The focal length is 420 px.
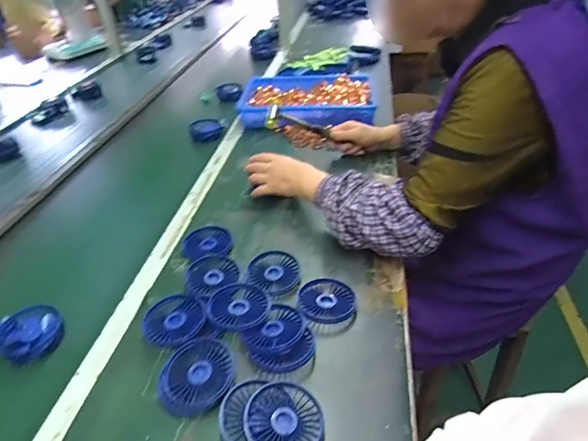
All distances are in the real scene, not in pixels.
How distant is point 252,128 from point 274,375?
731 mm

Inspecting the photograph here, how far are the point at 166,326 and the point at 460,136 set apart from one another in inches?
18.99

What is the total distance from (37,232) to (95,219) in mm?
120

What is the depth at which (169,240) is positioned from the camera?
759 millimetres

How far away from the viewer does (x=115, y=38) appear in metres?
1.791

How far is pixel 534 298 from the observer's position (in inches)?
27.76

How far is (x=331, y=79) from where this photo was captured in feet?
4.036

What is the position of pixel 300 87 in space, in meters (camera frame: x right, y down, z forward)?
(0.019, -0.393, 1.225)

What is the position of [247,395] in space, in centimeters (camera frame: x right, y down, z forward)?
(-5.5, 20.7, 49.0)

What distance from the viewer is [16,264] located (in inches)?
33.55

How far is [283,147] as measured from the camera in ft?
3.422

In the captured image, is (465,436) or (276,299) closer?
(465,436)

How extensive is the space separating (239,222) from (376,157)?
14.66 inches

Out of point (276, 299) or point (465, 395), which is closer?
point (276, 299)

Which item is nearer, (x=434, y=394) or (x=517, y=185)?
(x=517, y=185)

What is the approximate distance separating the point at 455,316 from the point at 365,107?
543mm

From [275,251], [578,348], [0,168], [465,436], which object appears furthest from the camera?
[578,348]

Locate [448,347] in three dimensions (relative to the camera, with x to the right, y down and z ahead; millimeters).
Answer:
(284, 233, 766)

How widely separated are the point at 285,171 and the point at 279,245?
0.140 meters

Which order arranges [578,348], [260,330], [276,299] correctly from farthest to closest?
1. [578,348]
2. [276,299]
3. [260,330]

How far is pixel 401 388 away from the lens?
0.510 m

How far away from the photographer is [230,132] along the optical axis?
44.20 inches

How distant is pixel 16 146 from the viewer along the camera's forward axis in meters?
1.117
